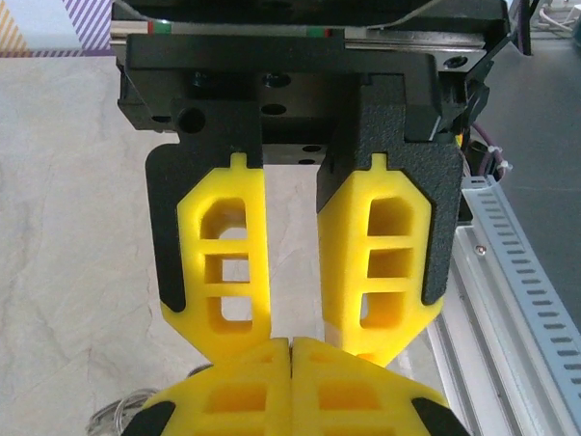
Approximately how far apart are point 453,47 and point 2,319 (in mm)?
389

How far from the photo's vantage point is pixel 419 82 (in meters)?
0.088

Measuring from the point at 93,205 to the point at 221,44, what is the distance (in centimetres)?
37.3

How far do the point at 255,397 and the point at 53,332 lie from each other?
1.038 ft

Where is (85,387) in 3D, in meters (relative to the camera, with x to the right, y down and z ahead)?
(-0.158, 0.130, 0.288)

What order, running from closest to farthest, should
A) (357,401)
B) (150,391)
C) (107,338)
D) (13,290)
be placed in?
(357,401) < (150,391) < (107,338) < (13,290)

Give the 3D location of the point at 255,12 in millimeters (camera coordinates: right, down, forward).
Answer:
(-8, -47, 85)

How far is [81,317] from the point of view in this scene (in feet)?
1.059

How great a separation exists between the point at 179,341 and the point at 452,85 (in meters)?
0.281

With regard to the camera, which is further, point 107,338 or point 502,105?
point 502,105

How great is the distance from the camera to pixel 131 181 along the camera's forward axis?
16.74 inches

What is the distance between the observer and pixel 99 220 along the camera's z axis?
1.279 ft

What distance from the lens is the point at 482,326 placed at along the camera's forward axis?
32.4cm

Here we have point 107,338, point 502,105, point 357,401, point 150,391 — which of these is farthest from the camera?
point 502,105

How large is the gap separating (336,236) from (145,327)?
0.879 feet

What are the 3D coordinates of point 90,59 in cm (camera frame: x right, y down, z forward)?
(-31.8, -25.2, 59.2)

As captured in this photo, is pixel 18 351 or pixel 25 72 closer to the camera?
pixel 18 351

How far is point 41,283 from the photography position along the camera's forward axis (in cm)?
34.3

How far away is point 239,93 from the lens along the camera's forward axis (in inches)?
3.59

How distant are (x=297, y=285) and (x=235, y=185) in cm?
27.1

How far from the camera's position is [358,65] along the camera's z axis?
8.7cm

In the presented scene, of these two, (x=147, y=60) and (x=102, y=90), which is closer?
(x=147, y=60)

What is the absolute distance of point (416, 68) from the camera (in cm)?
8.8
